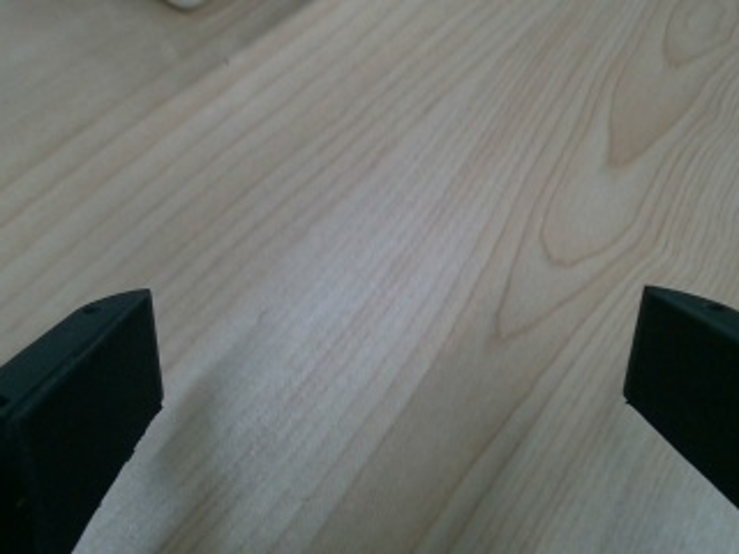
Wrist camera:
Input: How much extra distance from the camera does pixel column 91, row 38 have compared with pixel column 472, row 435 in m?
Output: 0.05 m
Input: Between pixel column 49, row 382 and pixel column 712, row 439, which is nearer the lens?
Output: pixel column 49, row 382
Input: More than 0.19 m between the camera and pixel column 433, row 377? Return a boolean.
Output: false
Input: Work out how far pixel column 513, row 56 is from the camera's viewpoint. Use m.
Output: 0.18 m
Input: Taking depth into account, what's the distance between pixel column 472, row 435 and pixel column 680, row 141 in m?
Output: 0.12 m
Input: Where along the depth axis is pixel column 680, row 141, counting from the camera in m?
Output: 0.16 m
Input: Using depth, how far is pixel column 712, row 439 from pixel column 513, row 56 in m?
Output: 0.14 m
